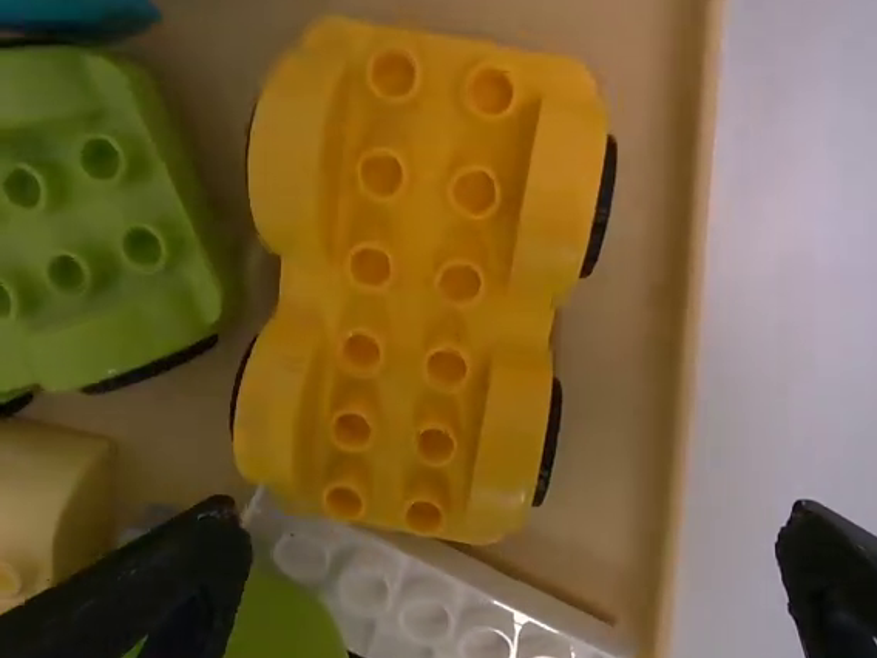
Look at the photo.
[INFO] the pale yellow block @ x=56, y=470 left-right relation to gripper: left
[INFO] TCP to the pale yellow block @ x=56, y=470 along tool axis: 4 centimeters
